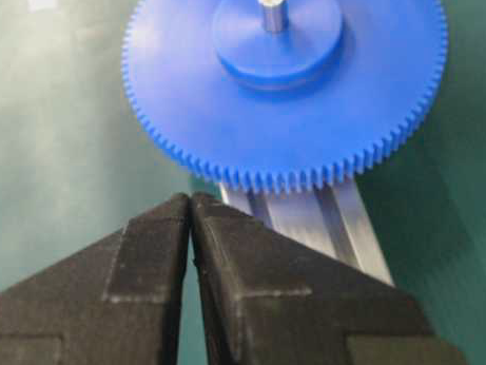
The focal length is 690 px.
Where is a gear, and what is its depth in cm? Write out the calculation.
Location: (292, 119)
Edges: (122, 60), (445, 60)
Size in the image = 445 - 122 = 323 px
Physical size: about 13.7 cm
Distance from the camera = focal length * physical size / size in the image = 690 * 13.7 / 323 = 29.3 cm
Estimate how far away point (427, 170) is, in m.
0.32
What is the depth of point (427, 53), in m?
0.28
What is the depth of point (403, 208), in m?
0.32
